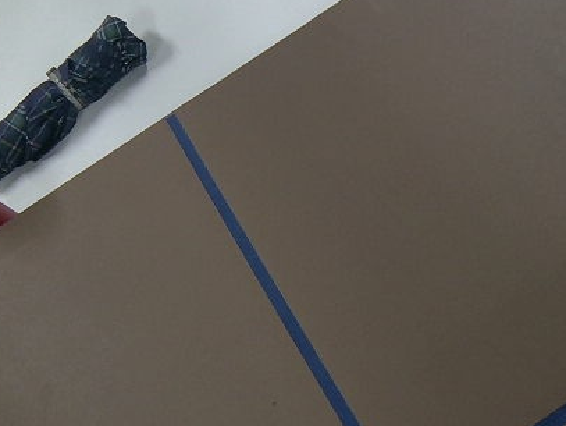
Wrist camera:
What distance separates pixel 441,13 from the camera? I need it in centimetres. ~56.2 centimetres
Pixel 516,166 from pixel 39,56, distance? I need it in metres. ~0.617 metres
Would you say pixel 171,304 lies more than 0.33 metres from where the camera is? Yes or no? yes
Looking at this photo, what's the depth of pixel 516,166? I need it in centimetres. ~47.6 centimetres
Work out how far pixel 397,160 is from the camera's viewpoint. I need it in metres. ~0.511 metres
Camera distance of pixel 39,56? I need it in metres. ~0.837 metres
